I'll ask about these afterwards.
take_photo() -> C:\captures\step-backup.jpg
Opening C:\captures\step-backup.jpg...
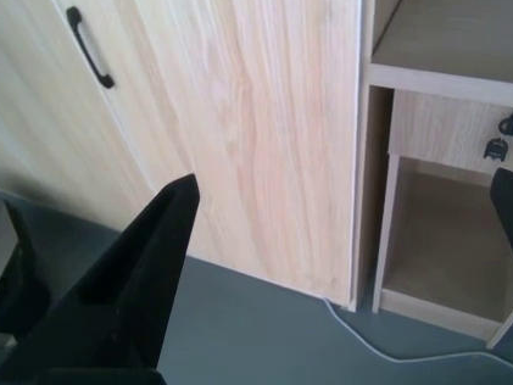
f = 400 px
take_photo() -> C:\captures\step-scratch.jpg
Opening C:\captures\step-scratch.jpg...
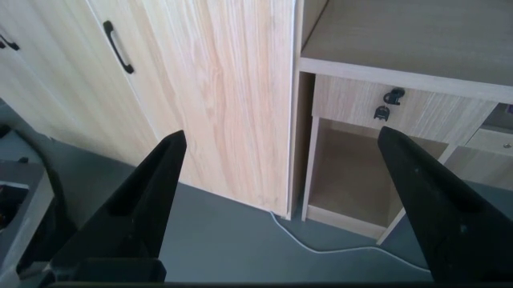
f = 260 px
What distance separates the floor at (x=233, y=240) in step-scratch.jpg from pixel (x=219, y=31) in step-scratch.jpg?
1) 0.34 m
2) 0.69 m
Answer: 2) 0.69 m
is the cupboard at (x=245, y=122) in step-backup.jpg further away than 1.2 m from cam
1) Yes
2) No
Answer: 2) No
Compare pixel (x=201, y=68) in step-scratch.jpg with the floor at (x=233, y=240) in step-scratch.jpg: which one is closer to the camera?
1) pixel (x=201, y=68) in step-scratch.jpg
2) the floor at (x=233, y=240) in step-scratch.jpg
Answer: 1) pixel (x=201, y=68) in step-scratch.jpg
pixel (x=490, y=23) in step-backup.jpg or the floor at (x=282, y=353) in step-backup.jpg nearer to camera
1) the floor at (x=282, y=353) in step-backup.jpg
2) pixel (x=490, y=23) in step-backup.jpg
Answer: 2) pixel (x=490, y=23) in step-backup.jpg
